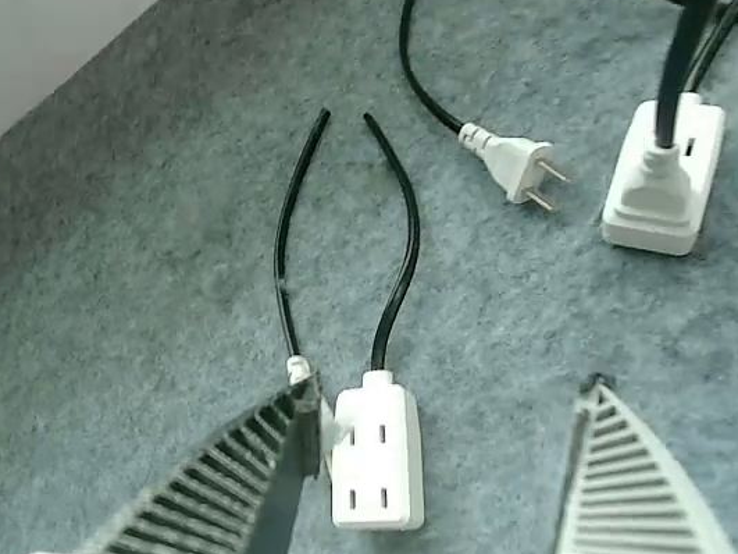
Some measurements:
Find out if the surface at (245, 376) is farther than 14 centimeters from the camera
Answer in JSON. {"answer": true}
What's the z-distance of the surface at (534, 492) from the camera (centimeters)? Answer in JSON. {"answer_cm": 21.6}
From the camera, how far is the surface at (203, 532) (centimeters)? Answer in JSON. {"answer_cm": 8.6}
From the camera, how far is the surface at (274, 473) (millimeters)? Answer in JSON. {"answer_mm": 101}
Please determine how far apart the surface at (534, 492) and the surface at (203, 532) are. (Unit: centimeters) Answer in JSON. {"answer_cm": 15.7}
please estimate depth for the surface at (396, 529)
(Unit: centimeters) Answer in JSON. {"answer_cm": 23.1}
